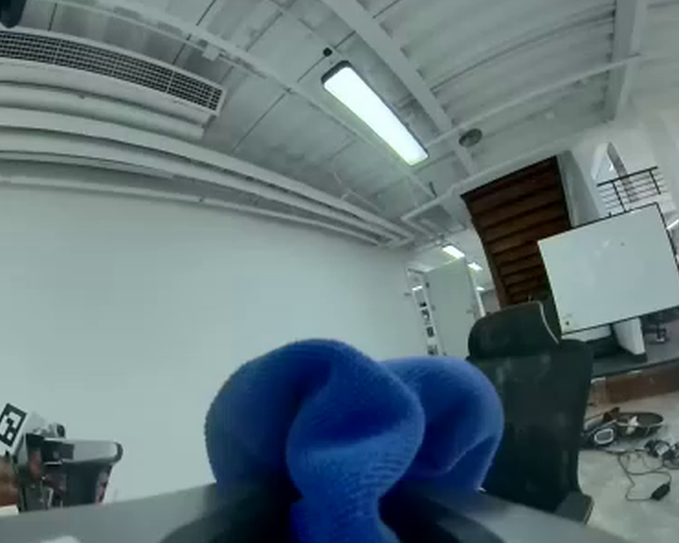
Which is farther out, the spot at pixel [456, 327] or the spot at pixel [206, 290]? -> the spot at pixel [456, 327]
Let me know whether the spot at pixel [256, 213] is farther from the camera than 500 centimetres. -> nope
Say the depth of the spot at pixel [417, 217]. Use cm. Round it. Spell it out. -> three hundred sixty-four centimetres
Say which is nearer to the lens: the spot at pixel [417, 145] or the spot at pixel [349, 329]. -> the spot at pixel [417, 145]
Give me the direct distance from the spot at pixel [206, 290] to the spot at pixel [349, 329]. Use cm. Round it. Spell it out. -> one hundred fifty-eight centimetres
From where this photo was taken, how far away is the spot at pixel [125, 233], in cm? Round it. Spell it out. -> one hundred fifty-nine centimetres
